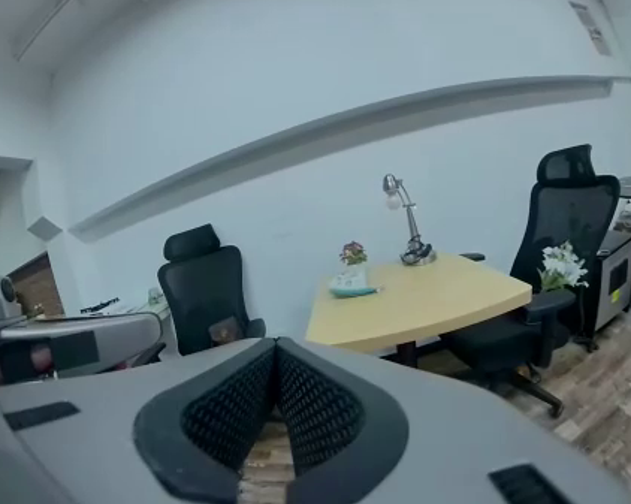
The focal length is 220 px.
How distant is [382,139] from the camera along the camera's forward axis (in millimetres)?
1173

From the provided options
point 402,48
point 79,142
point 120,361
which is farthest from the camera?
point 79,142

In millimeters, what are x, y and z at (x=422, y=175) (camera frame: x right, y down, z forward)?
(617, -416, 1203)

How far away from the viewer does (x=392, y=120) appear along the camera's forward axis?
3.774ft

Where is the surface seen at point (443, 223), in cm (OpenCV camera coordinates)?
(74.2, -15.0, 124.4)

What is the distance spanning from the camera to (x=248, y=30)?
90.9 centimetres

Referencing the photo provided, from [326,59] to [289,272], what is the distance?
1.215 meters

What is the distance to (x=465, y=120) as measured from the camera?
3.725 ft

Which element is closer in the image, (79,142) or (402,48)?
(402,48)

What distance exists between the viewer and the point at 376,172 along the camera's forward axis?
1208 mm

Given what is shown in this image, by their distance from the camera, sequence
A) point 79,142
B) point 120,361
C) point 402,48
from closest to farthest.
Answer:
point 120,361 < point 402,48 < point 79,142

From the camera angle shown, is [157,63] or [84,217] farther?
[84,217]

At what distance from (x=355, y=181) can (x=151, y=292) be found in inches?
56.26

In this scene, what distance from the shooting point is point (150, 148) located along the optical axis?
1043 mm

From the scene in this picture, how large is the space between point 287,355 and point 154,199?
1623 mm

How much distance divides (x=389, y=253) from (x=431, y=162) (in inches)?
22.60

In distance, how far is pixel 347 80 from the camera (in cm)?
97.2

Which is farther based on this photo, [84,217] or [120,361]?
[84,217]

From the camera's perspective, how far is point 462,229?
1.247 m

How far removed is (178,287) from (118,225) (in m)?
0.790

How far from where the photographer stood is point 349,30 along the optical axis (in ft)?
2.996

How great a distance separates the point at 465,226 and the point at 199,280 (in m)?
1.590

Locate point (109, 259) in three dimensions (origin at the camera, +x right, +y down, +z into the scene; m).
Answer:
(-1.604, 0.103, 1.341)
